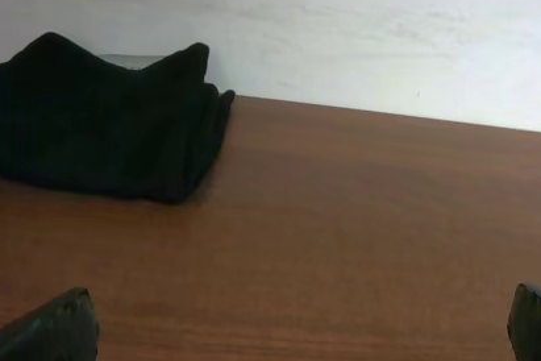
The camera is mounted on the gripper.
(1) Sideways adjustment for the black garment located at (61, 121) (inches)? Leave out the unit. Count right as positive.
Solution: -10.2
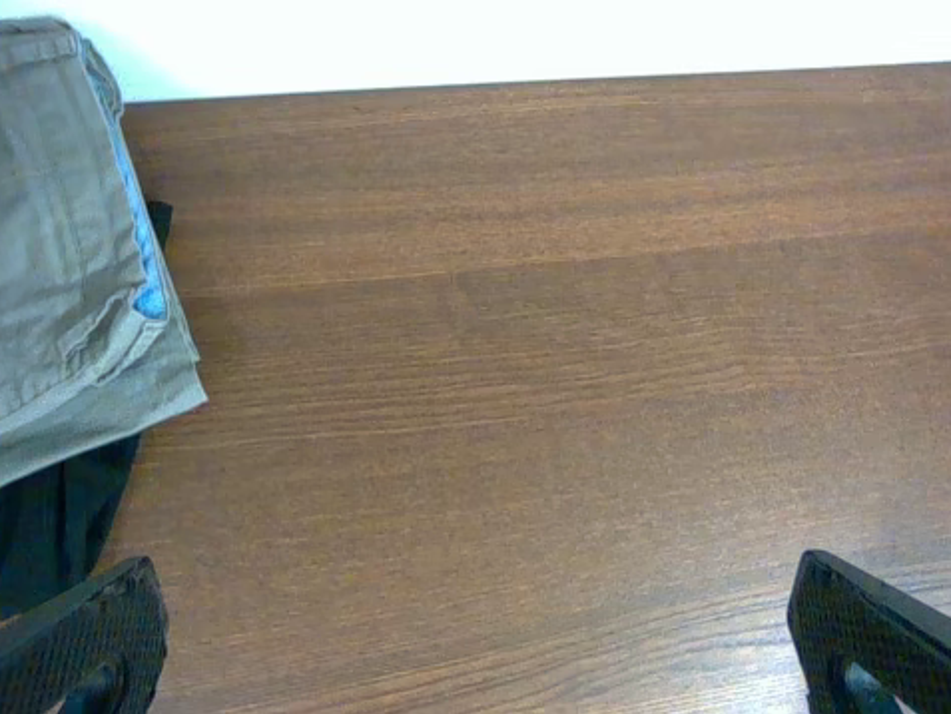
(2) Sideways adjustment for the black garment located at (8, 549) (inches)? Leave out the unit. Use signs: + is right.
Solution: -10.0
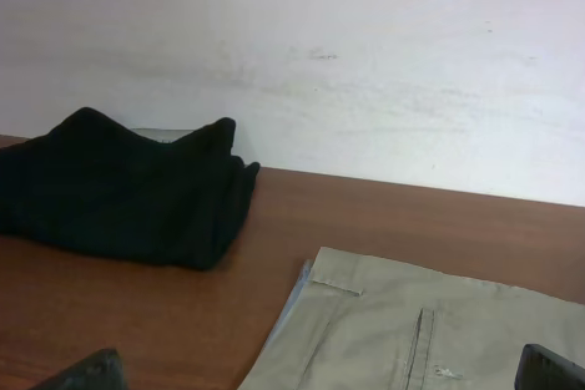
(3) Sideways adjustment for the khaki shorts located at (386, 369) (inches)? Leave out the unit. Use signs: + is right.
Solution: 1.9
